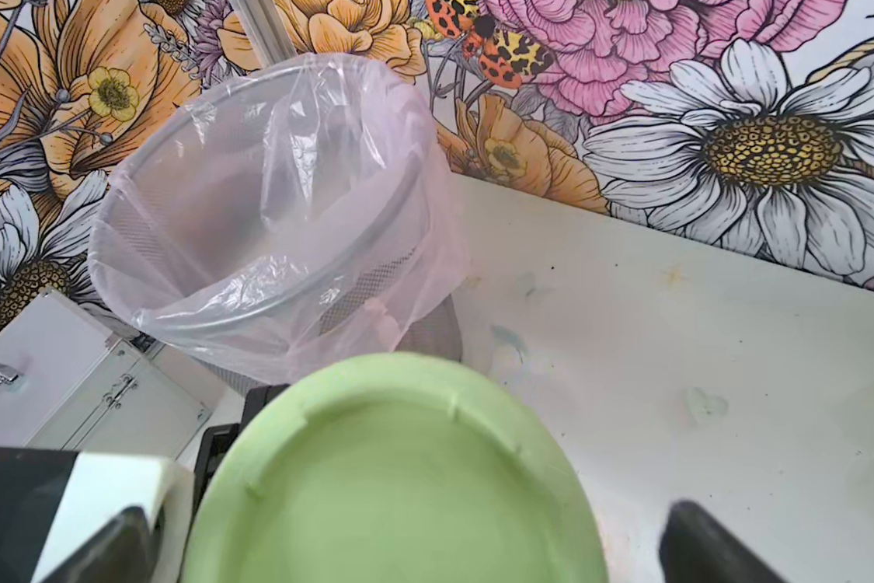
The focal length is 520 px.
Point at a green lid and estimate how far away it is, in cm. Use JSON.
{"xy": [396, 545], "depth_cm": 10.4}
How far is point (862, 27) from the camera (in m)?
0.369
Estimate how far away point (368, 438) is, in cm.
11.1
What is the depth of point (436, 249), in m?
0.380
